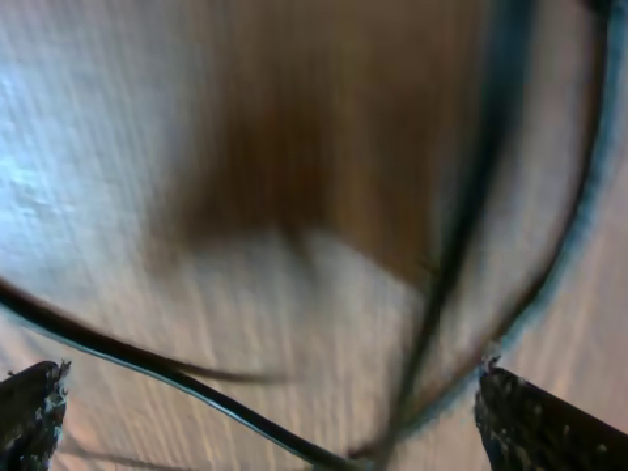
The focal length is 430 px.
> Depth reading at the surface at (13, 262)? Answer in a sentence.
It's 4.3 inches away.
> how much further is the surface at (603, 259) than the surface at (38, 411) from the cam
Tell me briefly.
About 1.7 inches.
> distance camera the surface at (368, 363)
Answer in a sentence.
The depth is 5.4 inches.
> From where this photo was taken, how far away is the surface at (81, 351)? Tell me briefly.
5.0 inches from the camera.
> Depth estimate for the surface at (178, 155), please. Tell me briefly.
Maybe 3.9 inches.
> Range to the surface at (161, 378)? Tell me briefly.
About 5.3 inches.
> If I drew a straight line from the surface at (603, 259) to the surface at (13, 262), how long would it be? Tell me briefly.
Best guess: 6.4 inches.
